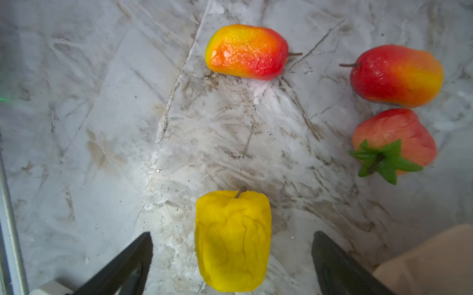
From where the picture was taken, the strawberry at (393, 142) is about 13.4 centimeters away.
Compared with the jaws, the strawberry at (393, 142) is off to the right.
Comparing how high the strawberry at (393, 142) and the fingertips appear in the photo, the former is higher.
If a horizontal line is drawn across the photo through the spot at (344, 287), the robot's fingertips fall above it.
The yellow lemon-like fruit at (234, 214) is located 2.1 centimeters from the end effector's fingertips.
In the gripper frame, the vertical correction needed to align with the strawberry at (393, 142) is 2.9 centimeters up.
